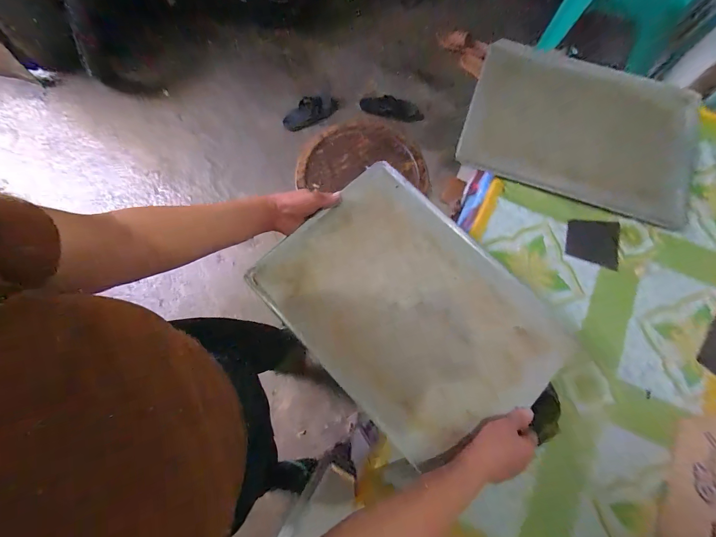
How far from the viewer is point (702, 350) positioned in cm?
58.9

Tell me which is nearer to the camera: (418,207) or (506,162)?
(418,207)

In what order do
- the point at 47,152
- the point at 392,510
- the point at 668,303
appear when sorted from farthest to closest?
the point at 47,152 → the point at 668,303 → the point at 392,510

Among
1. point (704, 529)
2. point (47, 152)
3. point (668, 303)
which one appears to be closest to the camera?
point (704, 529)

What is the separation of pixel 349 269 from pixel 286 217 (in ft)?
0.435

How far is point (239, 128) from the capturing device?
5.140 feet

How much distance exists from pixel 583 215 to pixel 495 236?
183 millimetres

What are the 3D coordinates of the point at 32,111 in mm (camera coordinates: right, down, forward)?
(-1535, -741, 1554)

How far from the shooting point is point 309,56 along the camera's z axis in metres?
1.520

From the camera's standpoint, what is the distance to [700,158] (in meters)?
0.679

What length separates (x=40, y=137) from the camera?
1.546m

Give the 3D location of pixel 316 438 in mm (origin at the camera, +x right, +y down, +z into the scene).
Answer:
(-149, 608, 1178)

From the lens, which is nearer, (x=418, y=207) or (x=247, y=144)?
(x=418, y=207)

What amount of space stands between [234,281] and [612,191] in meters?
1.303

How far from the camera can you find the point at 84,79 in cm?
155.3

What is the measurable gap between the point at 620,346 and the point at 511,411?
28.1 centimetres

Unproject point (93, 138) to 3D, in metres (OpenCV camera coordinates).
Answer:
(-1.225, -0.601, 1.526)

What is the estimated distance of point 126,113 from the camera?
1.549 m

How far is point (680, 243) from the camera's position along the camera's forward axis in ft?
2.062

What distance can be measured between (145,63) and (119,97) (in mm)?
207

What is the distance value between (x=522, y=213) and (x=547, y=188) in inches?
2.73

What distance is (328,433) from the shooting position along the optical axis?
3.867 ft

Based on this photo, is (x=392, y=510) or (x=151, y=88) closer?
(x=392, y=510)
